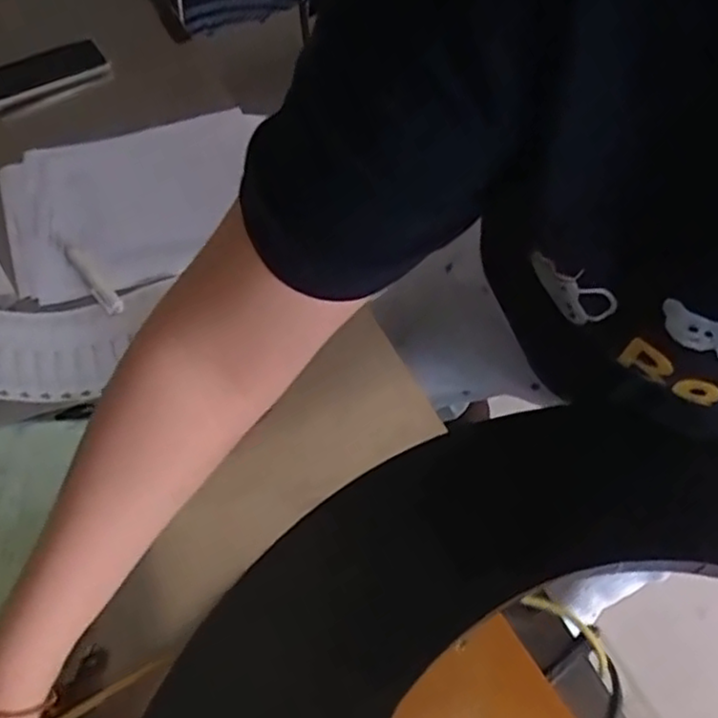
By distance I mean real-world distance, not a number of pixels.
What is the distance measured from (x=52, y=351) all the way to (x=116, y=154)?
0.276 m

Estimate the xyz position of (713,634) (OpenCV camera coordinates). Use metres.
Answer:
(0.605, 0.470, 1.181)

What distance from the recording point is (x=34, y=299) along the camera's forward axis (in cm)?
69.0

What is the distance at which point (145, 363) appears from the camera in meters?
0.353

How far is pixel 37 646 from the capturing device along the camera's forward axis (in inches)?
14.60

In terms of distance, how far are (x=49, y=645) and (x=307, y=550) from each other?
8.56 inches

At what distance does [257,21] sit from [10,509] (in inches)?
66.38

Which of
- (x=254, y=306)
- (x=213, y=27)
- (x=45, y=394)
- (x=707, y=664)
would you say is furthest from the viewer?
(x=213, y=27)

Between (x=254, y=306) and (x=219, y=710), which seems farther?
(x=219, y=710)

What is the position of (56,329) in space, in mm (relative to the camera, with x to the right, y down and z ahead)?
(-289, -28, 661)

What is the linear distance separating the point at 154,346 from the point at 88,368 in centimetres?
32.3

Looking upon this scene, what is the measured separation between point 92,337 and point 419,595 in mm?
386

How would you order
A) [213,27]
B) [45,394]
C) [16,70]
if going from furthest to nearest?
[213,27]
[16,70]
[45,394]

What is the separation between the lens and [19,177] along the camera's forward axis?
78.1cm

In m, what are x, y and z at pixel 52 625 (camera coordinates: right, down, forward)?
(-0.165, 0.143, 0.372)

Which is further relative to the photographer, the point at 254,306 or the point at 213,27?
the point at 213,27

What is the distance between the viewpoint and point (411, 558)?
22.57 inches

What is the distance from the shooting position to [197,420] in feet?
1.194

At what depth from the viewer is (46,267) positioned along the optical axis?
0.714m

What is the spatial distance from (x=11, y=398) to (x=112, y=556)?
0.285 metres

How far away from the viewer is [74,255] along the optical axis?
2.381 ft

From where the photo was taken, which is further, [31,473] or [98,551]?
[31,473]

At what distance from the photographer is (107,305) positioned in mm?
685
